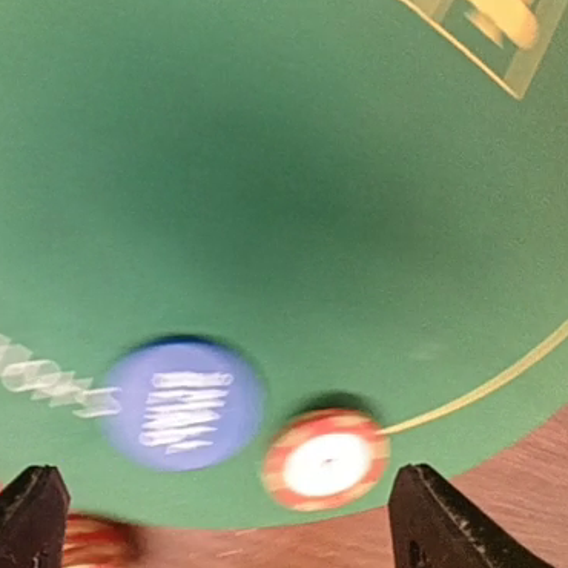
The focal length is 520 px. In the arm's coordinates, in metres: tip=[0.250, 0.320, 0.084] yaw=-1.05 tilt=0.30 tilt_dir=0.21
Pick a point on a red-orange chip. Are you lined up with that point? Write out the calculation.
Red-orange chip: pixel (324, 459)
Where the gripper would land: (205, 368)
Error right in the image ≈ 0.040 m
Error up in the image ≈ -0.035 m
Image right, in the arm's axes = (cos(yaw), sin(yaw)) = (cos(-1.05), sin(-1.05)) = (0.498, -0.867)
Image up, in the arm's axes = (-sin(yaw), cos(yaw)) = (0.867, 0.498)
Move = error right * image right + error up * image up = 0.040 * (0.498, -0.867) + (-0.035) * (0.867, 0.498) = (-0.010, -0.052) m
Goal = tip + move = (0.250, 0.320) + (-0.010, -0.052) = (0.240, 0.268) m
Distance to move = sqrt((-0.010)^2 + (-0.052)^2) = 0.053 m
Lined up (within 0.02 m)? 0.053 >= 0.02, so no
